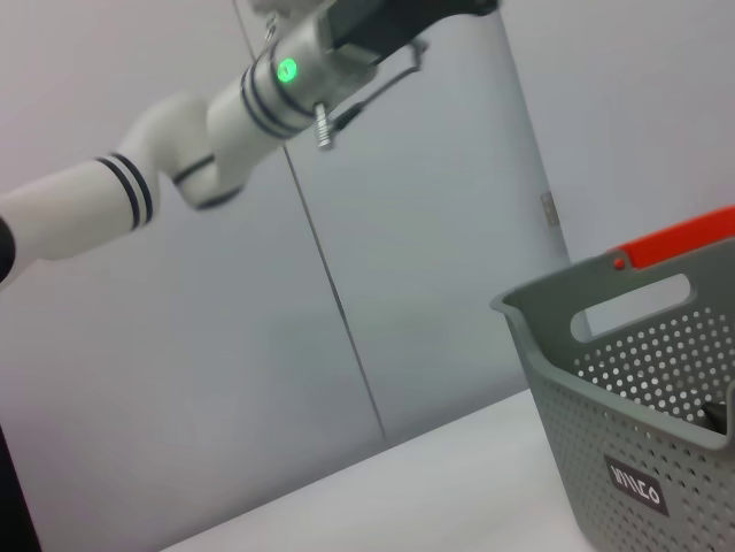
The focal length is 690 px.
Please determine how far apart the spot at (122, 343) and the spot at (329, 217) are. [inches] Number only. 10.8
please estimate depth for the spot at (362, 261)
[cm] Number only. 84.4
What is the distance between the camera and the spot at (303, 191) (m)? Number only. 0.819
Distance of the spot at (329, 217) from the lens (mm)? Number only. 829
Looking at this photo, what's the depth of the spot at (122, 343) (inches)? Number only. 30.9
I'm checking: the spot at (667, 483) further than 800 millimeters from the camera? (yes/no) No.
